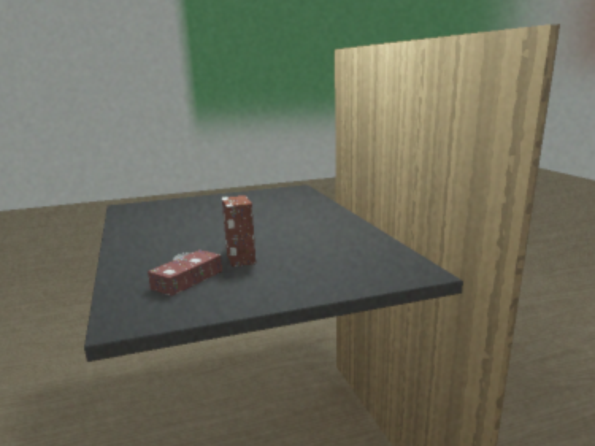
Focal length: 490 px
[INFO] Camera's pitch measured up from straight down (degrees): 73 degrees
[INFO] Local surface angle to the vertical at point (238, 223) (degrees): 0 degrees
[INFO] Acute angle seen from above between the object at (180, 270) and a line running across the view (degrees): 55 degrees
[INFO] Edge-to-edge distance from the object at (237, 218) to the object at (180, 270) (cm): 3.1 cm
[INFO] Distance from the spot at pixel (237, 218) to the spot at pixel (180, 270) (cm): 17.2 cm
